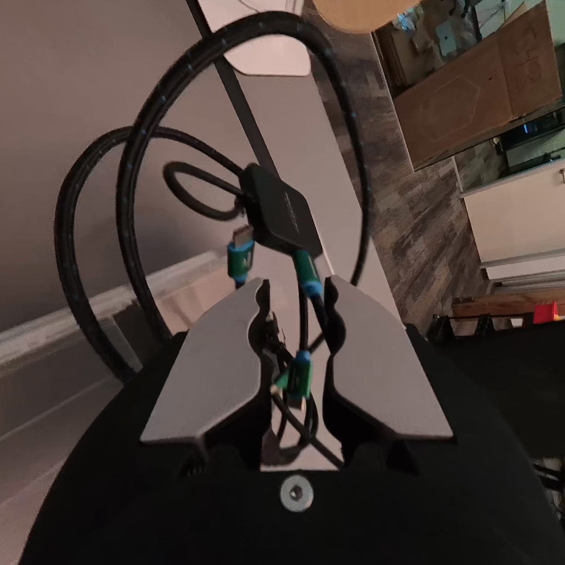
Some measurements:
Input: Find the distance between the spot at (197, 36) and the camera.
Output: 313mm.
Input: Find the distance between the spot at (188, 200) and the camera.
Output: 214mm.
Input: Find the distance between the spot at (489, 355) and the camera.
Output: 590mm.
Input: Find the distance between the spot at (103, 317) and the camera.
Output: 199mm.
